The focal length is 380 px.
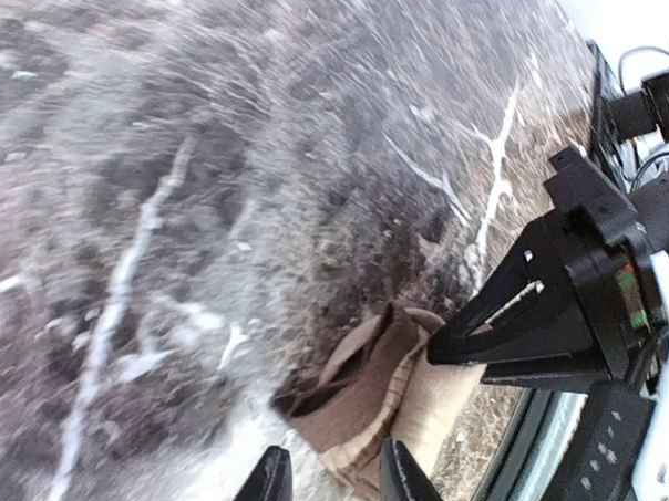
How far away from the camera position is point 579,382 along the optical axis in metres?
0.128

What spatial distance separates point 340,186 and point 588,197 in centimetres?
10.4

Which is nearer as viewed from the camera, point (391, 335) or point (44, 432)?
point (44, 432)

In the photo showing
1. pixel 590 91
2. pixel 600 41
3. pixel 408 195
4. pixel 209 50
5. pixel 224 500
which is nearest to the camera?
pixel 224 500

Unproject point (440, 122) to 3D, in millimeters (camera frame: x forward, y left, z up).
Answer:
(212, -63, 76)

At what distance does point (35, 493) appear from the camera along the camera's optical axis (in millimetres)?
86

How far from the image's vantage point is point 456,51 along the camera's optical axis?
236mm

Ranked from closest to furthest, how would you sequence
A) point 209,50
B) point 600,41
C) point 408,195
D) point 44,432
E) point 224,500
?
point 44,432
point 224,500
point 209,50
point 408,195
point 600,41

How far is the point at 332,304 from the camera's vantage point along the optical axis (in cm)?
15.9

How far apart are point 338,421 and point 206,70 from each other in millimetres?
156

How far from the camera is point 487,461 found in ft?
0.654

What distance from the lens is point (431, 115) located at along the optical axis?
0.209m

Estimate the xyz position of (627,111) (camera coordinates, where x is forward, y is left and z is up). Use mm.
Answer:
(356, -367, 176)

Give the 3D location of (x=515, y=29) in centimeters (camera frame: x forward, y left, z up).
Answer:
(30.1, -17.8, 21.8)

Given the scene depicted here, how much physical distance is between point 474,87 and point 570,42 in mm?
322

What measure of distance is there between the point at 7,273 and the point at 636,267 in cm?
21.1

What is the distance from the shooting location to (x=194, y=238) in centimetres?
13.3

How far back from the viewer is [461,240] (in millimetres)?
206

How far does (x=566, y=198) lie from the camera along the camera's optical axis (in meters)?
0.112

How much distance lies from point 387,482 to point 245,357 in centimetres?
7.4

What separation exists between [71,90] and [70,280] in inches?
2.89

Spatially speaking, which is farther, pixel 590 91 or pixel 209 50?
pixel 590 91

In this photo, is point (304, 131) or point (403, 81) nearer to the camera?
point (304, 131)
